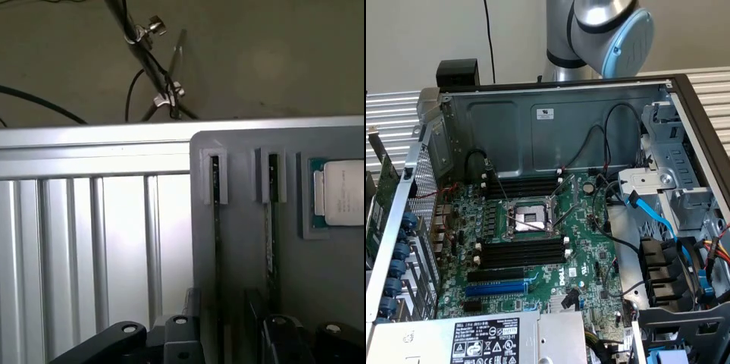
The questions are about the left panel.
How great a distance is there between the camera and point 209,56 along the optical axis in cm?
107.1

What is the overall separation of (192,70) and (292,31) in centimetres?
38.9

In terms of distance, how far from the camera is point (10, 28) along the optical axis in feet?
3.723

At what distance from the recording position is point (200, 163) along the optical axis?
0.202 m

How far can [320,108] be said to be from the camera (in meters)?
1.042

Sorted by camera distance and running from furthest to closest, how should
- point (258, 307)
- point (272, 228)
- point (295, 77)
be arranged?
point (295, 77), point (272, 228), point (258, 307)

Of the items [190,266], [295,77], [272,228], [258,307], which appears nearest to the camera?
[258,307]

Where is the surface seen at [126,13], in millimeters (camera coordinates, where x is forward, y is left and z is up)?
(331, 60, 185)

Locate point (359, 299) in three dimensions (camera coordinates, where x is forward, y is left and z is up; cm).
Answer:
(19.7, -12.3, -8.1)

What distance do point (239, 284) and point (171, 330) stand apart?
12.0 cm

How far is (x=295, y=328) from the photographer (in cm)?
9.2

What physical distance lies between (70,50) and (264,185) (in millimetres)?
1144

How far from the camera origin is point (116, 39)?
1101 millimetres

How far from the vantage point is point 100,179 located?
0.222 metres

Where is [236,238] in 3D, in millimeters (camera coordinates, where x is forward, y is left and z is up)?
(203, -37, -39)

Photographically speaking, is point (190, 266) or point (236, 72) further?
point (236, 72)

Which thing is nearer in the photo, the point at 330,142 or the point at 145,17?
the point at 330,142

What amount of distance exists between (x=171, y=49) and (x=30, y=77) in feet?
1.721

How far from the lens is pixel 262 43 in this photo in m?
1.061

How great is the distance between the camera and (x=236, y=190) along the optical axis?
20.3 centimetres

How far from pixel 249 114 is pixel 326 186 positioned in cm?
91.8

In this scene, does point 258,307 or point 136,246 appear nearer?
point 258,307

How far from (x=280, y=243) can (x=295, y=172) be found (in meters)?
0.049
